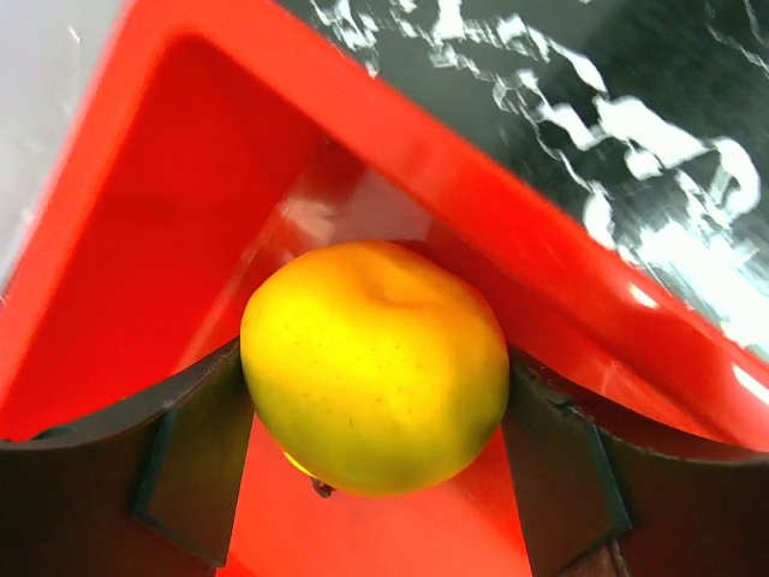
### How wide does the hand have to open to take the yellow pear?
Width-wise, the yellow pear comes in at 2.6 in.

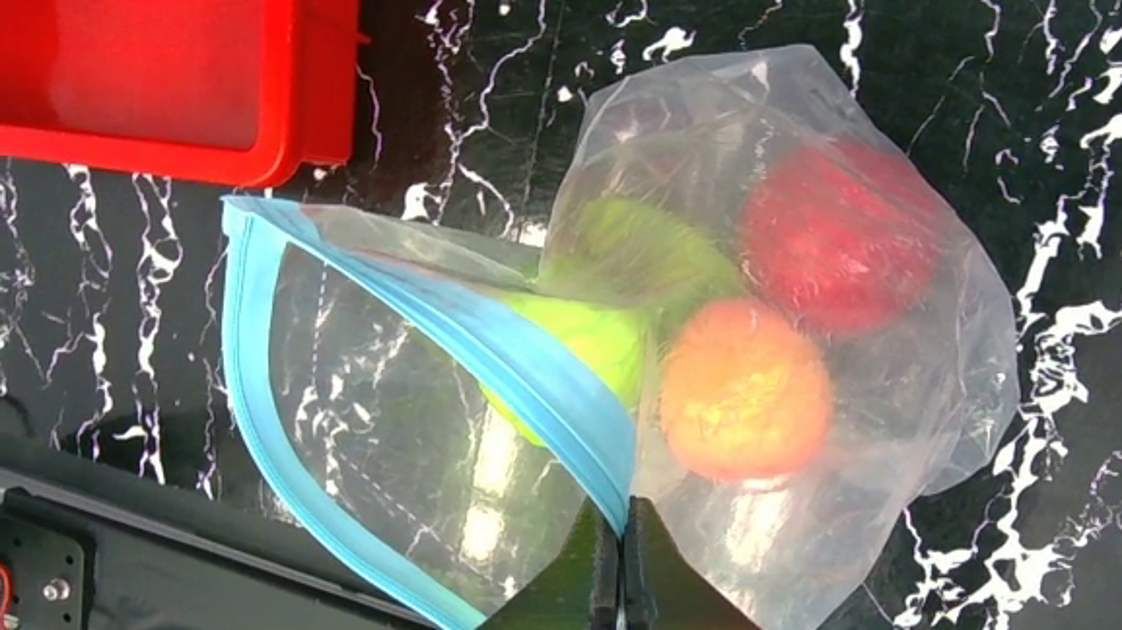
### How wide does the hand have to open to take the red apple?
Width-wise, the red apple comes in at 3.2 in.

